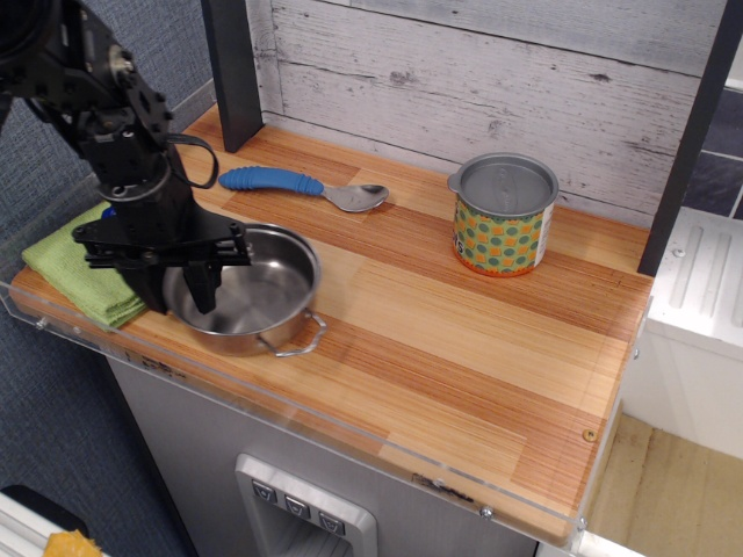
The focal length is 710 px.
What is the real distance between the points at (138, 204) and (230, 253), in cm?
6.3
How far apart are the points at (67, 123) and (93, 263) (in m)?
0.109
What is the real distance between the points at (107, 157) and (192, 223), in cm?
7.1
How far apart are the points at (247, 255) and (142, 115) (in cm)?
11.0
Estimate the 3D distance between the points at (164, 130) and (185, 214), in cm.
6.0
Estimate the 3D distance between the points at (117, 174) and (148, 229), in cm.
4.2
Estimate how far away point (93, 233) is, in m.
0.419
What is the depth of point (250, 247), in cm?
42.8
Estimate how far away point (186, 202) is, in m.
0.422
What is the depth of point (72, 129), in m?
0.358
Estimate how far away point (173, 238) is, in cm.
40.5
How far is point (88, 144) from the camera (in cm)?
35.1
